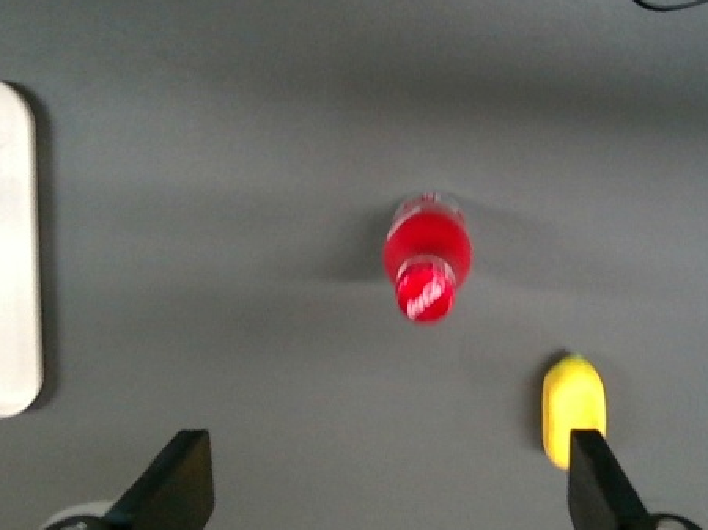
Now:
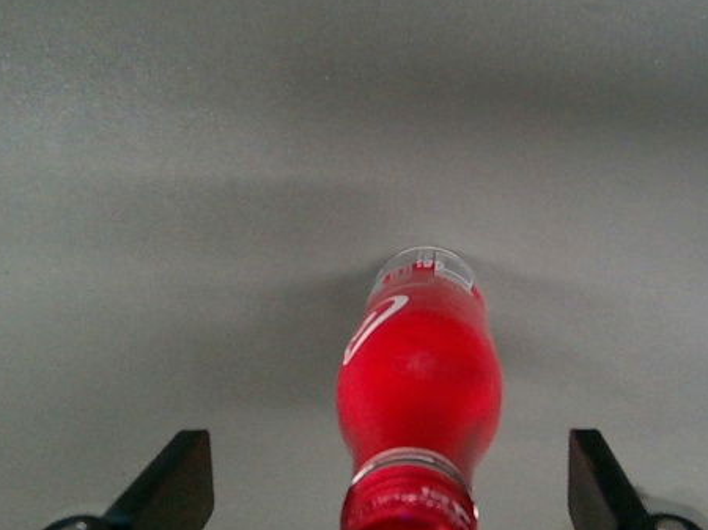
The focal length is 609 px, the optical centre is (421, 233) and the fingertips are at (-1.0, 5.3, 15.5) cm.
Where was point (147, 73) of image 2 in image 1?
[251, 76]
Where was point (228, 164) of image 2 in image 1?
[301, 135]
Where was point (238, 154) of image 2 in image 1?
[309, 129]
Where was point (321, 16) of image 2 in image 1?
[364, 42]
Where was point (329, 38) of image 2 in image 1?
[369, 56]
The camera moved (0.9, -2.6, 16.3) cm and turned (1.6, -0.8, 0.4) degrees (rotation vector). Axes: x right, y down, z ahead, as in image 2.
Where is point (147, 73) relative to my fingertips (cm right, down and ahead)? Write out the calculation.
Match in image 1: (251, 76)
Lens distortion: small
Corrected for the turn = (251, 76) rotated by (-1.6, 0.8, -0.4) degrees = (260, 96)
Disparity in x = 260 - 147 = 113 px
Pixels from centre = 260 - 421 = -161 px
Depth = (focal length · move right - pixels from centre · move ahead) / disparity = (609 · 0.9 - (-161) · 16.3) / 113 = (548.1 - (-2624.3)) / 113 = 3172.4 / 113 = 28.1 cm
Right of the camera ≈ -12.8 cm
Down from the camera ≈ -7.5 cm
Offset = (right, down, depth) - fingertips = (-12.8, -7.5, 28.1) - (-1.0, 5.3, 15.5) = (-11.8, -12.8, 12.6) cm
Between the fingers? no
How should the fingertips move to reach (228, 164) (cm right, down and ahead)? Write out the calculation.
Match in image 1: (301, 135)
Lens distortion: small
Corrected for the turn = (301, 135) rotated by (-1.6, 0.8, -0.4) degrees = (310, 153)
Disparity in x = 310 - 228 = 82 px
Pixels from centre = 310 - 421 = -111 px
Depth = (focal length · move right - pixels from centre · move ahead) / disparity = (609 · 0.9 - (-111) · 16.3) / 82 = (548.1 - (-1809.3)) / 82 = 2357.4 / 82 = 28.7 cm
Right of the camera = (x - centre x) · depth / focal length = (228 - 421) · 28.7 / 609 = -9.1 cm
Down from the camera = (y - centre y) · depth / focal length = (164 - 233) · 28.7 / 609 = -3.3 cm
Offset = (right, down, depth) - fingertips = (-9.1, -3.3, 28.7) - (-1.0, 5.3, 15.5) = (-8.1, -8.6, 13.2) cm
Between the fingers? no
